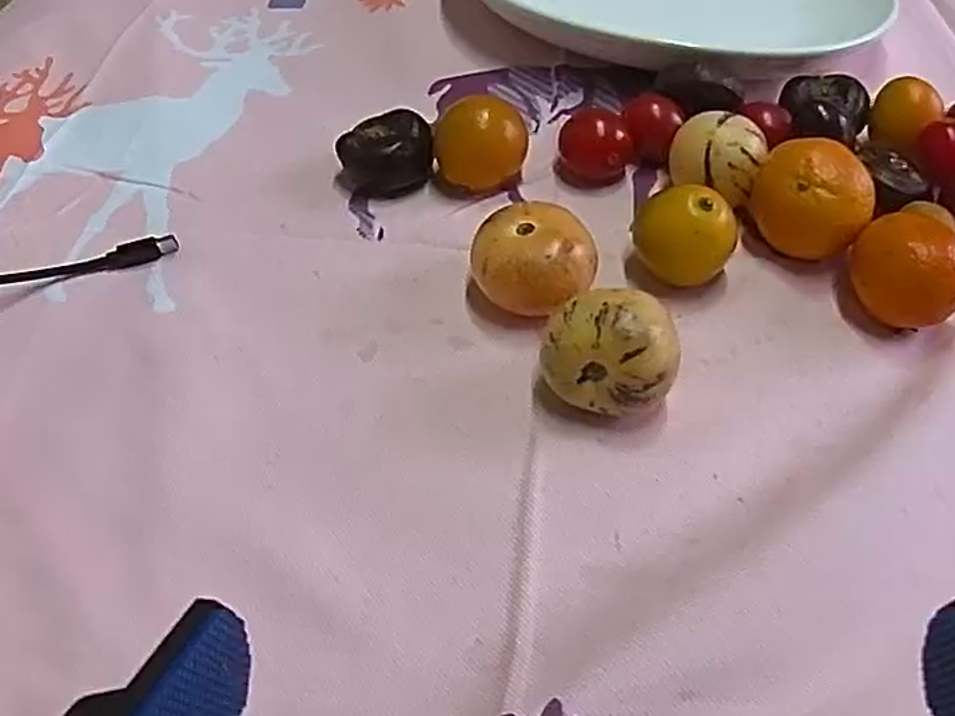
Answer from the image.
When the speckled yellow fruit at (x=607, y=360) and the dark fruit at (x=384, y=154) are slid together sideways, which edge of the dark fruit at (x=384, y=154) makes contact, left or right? right
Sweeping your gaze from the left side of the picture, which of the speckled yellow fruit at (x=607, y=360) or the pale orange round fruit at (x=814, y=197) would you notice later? the pale orange round fruit
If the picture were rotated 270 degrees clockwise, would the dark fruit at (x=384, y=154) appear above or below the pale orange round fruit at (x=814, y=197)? below
